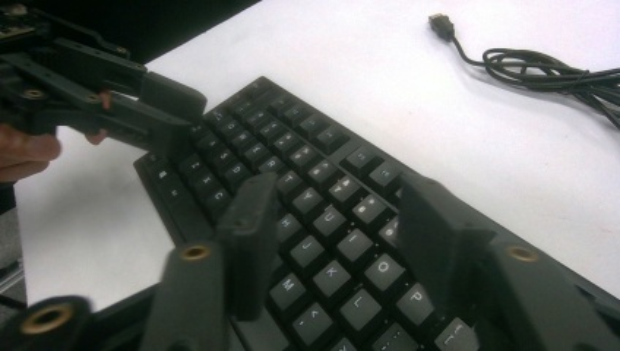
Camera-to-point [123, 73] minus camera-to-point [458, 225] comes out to 13.5 cm.
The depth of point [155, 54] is 45.1 cm.
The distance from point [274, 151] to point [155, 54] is 34.6 cm.
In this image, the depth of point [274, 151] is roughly 21.3 cm.
